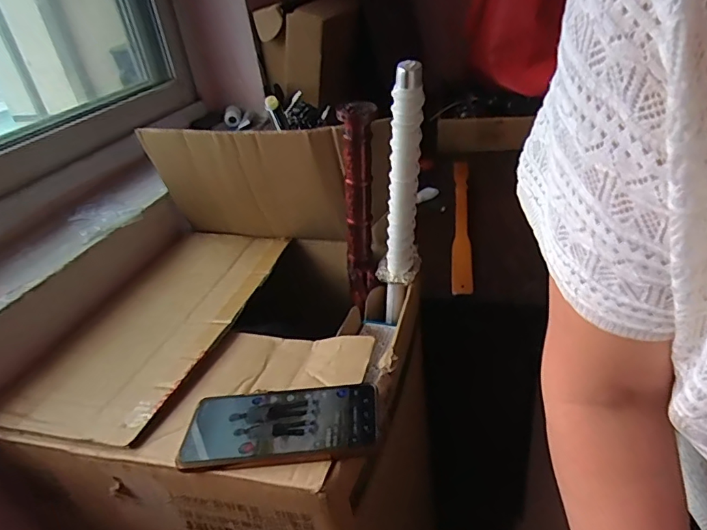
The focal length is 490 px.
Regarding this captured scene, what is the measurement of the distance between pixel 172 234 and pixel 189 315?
190 mm

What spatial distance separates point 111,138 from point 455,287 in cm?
59.0

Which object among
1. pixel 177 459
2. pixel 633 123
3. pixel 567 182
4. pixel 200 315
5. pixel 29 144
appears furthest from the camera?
pixel 29 144

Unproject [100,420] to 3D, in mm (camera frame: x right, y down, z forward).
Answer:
(-228, 141, 470)

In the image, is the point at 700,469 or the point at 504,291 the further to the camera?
the point at 504,291

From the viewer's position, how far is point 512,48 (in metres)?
1.181

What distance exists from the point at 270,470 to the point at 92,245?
40.0 cm

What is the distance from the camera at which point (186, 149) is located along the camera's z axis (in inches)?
25.87

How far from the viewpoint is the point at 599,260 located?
22.6 cm

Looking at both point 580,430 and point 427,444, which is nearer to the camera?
point 580,430

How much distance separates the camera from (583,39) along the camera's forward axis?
0.609ft

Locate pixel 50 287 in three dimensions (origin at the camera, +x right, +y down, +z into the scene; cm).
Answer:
(-33.6, 2.6, 58.3)

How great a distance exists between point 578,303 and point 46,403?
0.495 metres

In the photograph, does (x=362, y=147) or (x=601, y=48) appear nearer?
(x=601, y=48)

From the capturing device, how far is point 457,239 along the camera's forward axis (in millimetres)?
810

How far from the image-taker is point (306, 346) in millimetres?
551

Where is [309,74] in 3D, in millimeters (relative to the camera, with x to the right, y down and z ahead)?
(-90, -400, 1046)

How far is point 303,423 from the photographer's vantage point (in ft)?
1.408

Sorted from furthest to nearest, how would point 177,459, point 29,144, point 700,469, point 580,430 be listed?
point 29,144 > point 177,459 > point 700,469 > point 580,430

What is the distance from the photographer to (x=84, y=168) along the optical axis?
766 millimetres

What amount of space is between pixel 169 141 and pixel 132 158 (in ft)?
0.748

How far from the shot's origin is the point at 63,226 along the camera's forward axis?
69.4cm

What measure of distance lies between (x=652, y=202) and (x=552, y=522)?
1227mm
